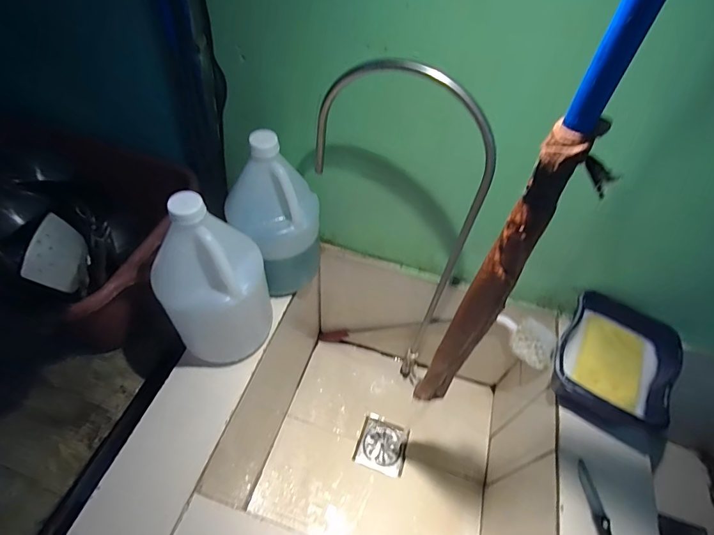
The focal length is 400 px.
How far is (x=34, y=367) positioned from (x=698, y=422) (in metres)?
1.434

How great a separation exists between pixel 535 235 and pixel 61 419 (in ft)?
2.552

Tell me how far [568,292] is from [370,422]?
22.13 inches

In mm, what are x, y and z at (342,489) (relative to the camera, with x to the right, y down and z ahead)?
(-33, 498, 889)

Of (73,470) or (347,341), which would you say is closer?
(73,470)

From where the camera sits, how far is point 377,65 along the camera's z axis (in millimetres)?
445

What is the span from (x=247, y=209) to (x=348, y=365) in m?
0.604

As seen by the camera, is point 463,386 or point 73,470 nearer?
point 73,470

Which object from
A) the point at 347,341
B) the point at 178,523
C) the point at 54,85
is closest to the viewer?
the point at 178,523

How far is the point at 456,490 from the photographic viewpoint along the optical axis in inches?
35.92

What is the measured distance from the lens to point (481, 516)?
87.4 cm

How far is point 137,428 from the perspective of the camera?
0.585 metres

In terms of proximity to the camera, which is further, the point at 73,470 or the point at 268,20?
the point at 73,470

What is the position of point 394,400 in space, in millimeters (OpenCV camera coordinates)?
(95, 342, 1019)

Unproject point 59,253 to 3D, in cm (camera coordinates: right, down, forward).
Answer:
(-36.3, -1.7, 48.6)

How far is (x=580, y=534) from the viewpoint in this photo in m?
0.542

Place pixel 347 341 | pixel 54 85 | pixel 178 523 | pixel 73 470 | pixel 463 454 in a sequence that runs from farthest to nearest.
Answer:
pixel 347 341
pixel 463 454
pixel 54 85
pixel 73 470
pixel 178 523

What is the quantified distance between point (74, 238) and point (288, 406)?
0.653m

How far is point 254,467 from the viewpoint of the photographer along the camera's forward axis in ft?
2.888

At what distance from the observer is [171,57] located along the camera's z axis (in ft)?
2.048

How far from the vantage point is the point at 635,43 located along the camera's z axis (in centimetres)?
22.7

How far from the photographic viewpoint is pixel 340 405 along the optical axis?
3.329ft

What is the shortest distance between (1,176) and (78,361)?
353 mm
